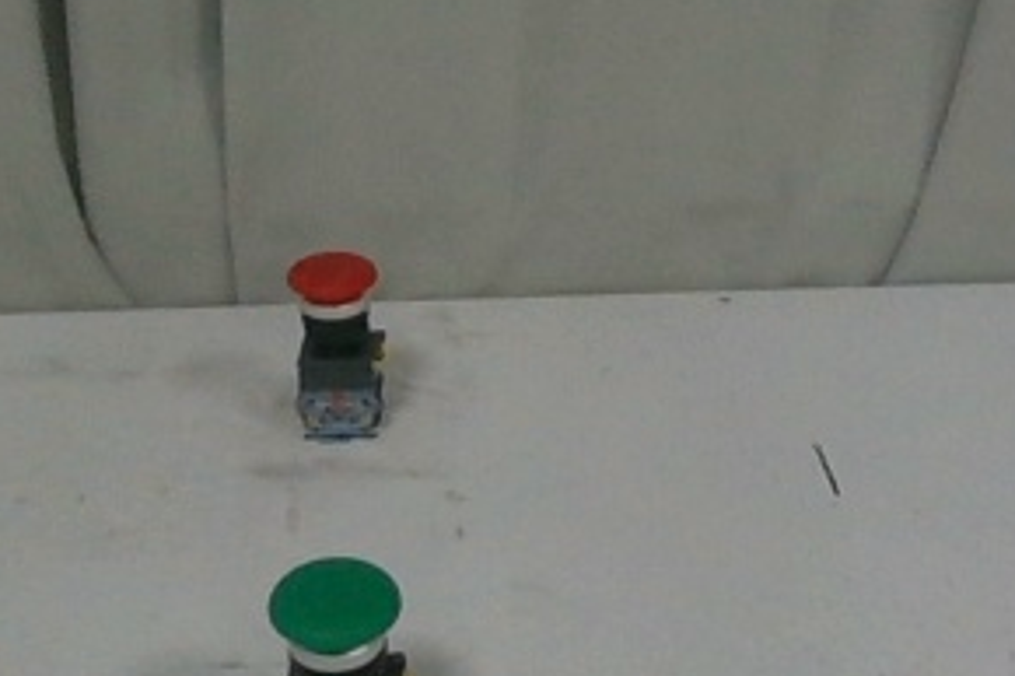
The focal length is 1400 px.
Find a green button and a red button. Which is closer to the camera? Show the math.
Green button: at (334, 607), depth ~ 39.2 cm
Red button: at (327, 281), depth ~ 57.6 cm
Compare the depths: 39.2 < 57.6
Answer: green button
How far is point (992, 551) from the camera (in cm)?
52.9
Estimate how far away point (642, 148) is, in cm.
65.6
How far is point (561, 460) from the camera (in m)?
0.588
